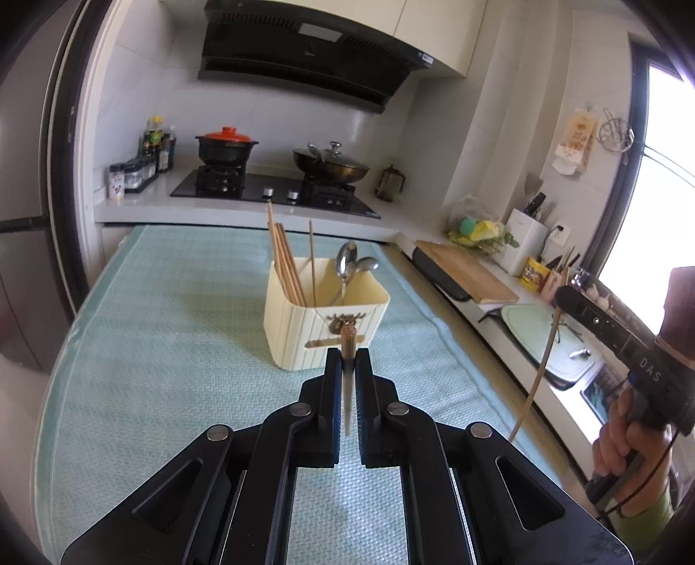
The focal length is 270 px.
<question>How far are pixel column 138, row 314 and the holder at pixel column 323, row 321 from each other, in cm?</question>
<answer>33 centimetres</answer>
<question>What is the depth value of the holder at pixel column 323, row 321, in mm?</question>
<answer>347 millimetres</answer>
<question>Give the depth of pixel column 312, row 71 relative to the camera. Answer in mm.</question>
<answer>849 millimetres</answer>
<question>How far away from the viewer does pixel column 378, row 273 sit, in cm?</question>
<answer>74 centimetres</answer>
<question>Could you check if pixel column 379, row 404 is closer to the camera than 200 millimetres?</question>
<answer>yes</answer>
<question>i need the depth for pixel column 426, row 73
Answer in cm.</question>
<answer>96 centimetres</answer>
